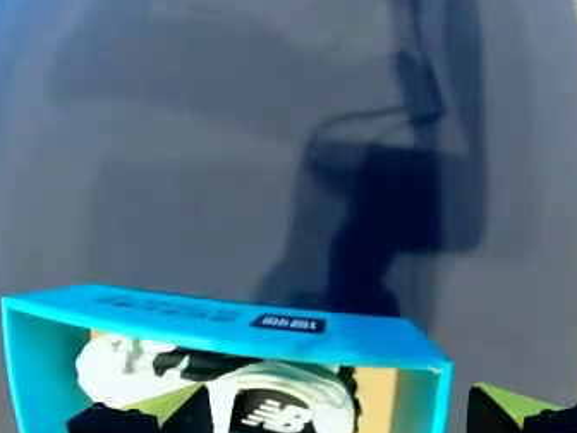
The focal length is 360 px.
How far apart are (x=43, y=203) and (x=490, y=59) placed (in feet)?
1.916

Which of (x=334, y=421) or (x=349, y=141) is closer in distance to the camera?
(x=334, y=421)

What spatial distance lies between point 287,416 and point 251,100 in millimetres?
316

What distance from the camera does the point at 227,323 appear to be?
0.864 ft

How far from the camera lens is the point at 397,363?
20.0 cm

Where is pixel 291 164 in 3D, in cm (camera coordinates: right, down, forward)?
(0.2, -5.3, 36.4)

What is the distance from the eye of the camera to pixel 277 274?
35.5 centimetres

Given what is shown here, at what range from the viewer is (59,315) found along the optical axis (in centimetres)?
23.8

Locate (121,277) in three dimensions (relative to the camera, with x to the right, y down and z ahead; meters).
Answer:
(-0.193, 0.064, 0.380)

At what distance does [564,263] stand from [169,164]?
45.0cm

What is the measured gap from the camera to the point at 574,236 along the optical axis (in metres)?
0.313

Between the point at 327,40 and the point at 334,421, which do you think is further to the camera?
the point at 327,40

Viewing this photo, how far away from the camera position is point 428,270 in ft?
1.097

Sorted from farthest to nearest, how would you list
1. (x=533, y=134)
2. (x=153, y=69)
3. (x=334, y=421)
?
(x=153, y=69) > (x=533, y=134) > (x=334, y=421)

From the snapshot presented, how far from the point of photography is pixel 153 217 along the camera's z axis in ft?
1.249

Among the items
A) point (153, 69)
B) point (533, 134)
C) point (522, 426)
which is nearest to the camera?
point (522, 426)

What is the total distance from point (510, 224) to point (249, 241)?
0.271 metres

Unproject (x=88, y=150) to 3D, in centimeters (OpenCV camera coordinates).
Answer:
(-25.4, -8.7, 40.5)

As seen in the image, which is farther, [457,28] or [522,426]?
[457,28]

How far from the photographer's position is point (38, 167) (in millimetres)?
418

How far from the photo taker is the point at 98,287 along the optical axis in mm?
365

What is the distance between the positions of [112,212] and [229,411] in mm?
265

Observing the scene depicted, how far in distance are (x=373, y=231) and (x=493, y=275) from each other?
135 millimetres
